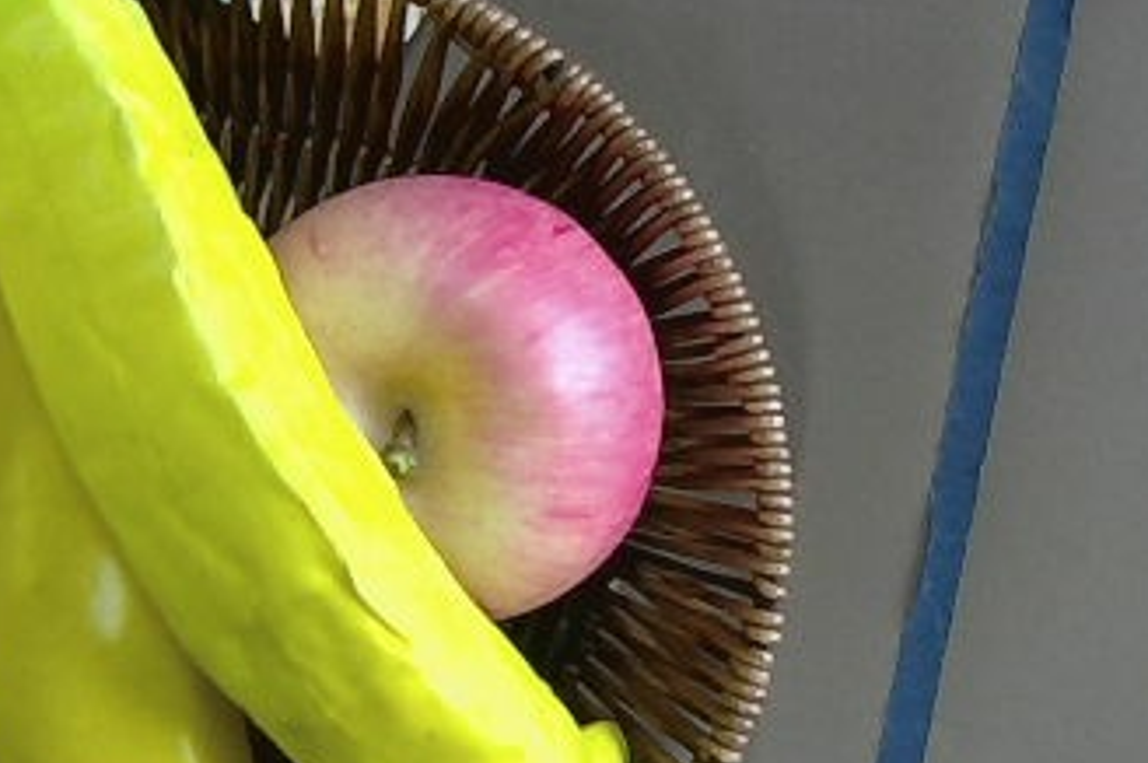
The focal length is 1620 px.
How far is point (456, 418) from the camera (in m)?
0.269
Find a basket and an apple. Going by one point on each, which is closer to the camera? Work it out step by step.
Basket: pixel (309, 75), depth ≈ 33.0 cm
Apple: pixel (481, 334), depth ≈ 26.6 cm
Comparison: 26.6 < 33.0
Closer: apple
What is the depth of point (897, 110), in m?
0.349
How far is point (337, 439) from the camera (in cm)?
24.9
